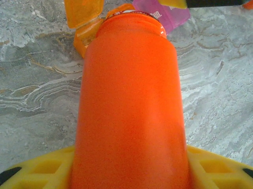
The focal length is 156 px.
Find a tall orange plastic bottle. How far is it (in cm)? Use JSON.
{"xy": [128, 99], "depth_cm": 5.9}
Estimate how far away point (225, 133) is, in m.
0.200
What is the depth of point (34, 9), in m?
0.116
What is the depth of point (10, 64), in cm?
10.8
